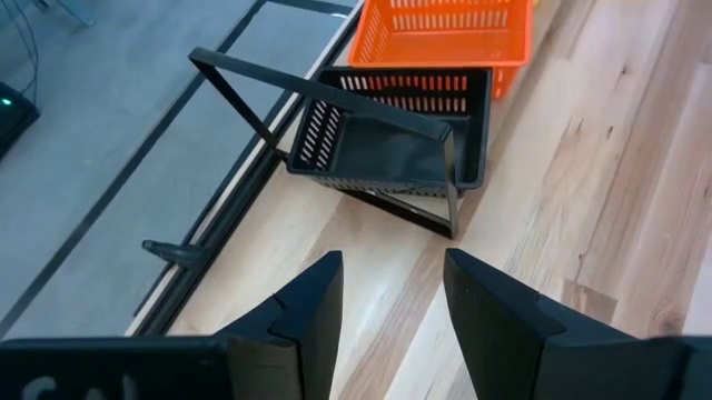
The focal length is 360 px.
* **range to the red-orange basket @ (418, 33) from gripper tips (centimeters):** 36
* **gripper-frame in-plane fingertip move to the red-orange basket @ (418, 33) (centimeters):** right: 5 / up: 10
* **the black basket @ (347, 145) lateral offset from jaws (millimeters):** left: 23
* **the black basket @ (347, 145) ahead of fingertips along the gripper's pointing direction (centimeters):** 26
